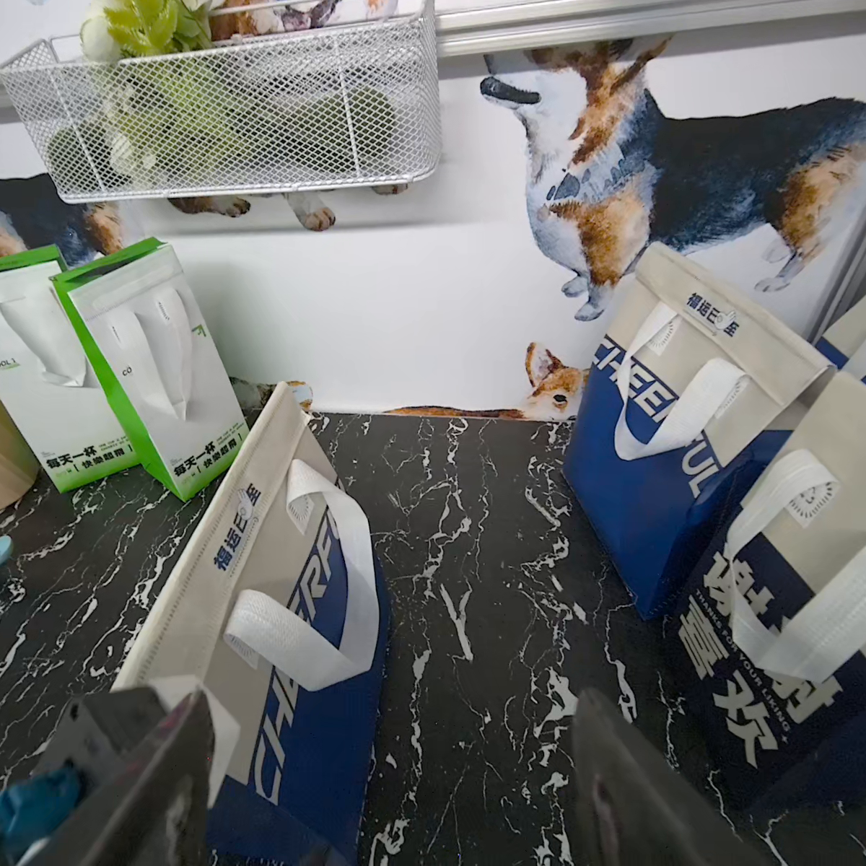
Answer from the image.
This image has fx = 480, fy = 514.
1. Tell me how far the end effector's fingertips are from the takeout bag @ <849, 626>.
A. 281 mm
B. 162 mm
A. 281 mm
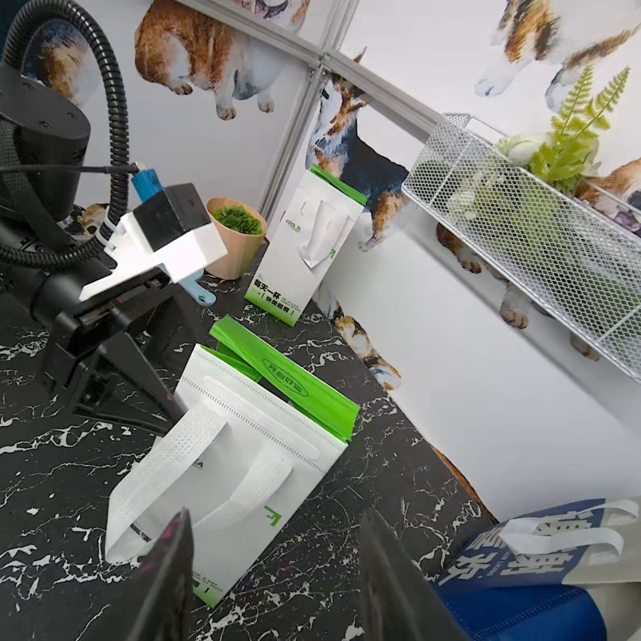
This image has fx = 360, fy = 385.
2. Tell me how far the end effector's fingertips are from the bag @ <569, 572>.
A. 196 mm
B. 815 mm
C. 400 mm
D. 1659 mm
C. 400 mm
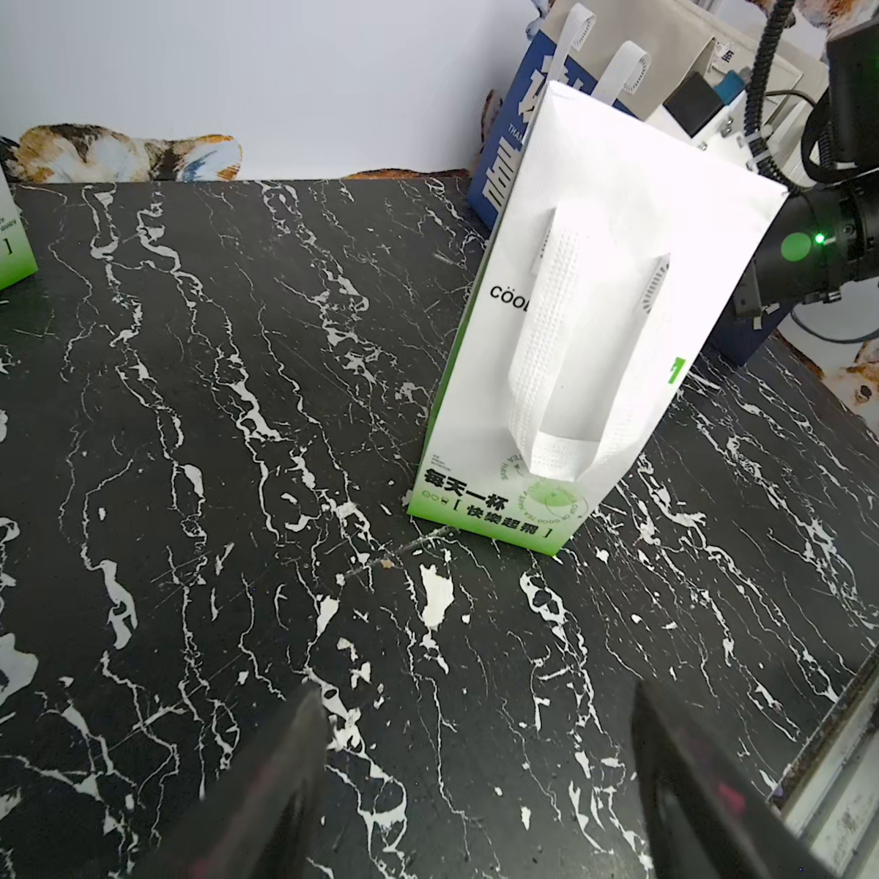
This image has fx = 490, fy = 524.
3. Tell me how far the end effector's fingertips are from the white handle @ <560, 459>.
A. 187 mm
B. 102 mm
A. 187 mm
